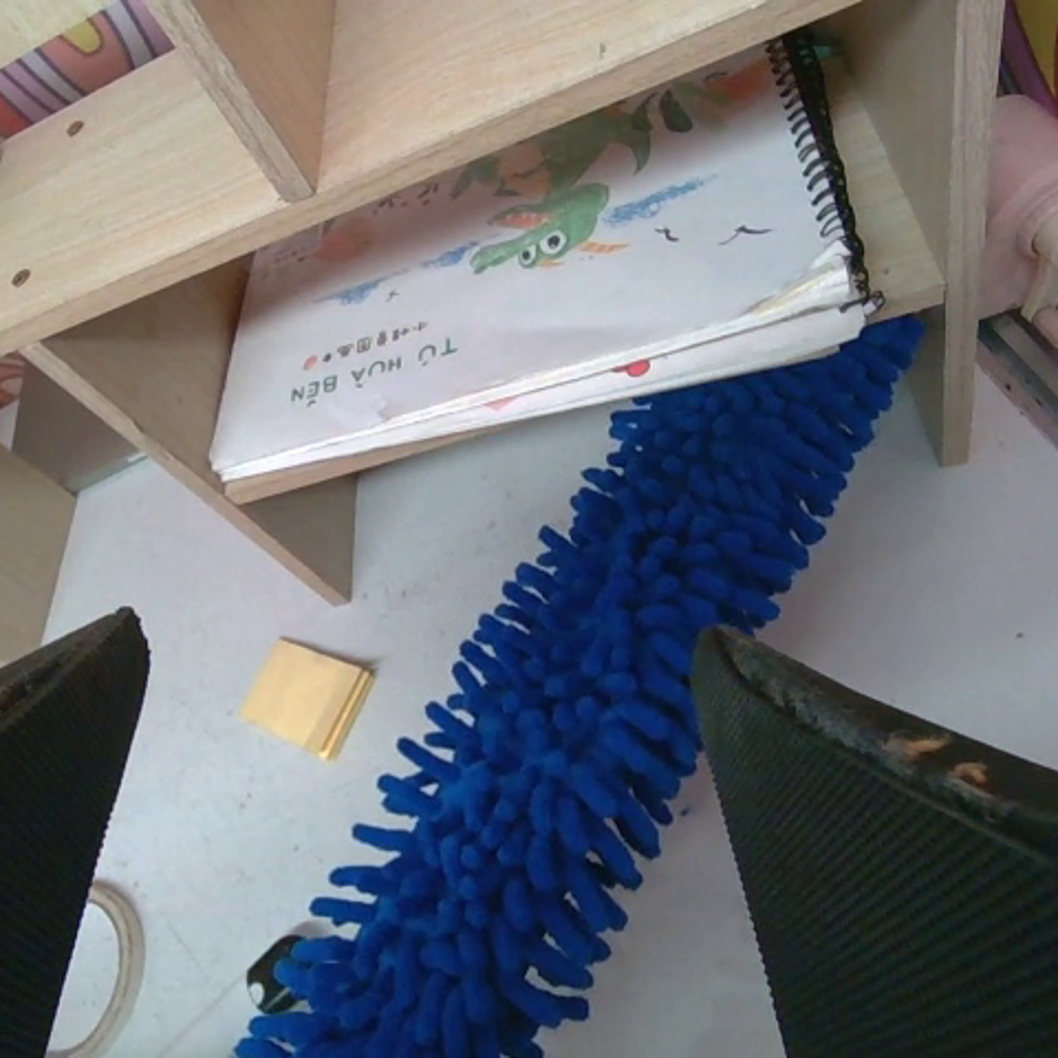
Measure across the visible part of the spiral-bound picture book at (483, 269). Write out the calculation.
Real size ≈ 28.5 cm
Edge pixels: (238, 326), (843, 186)
Size in the image = sqrt((843 - 238)^2 + (326 - 186)^2) = 621 px
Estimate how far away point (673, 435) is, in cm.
34.0
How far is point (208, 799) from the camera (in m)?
0.489
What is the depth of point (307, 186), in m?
0.272
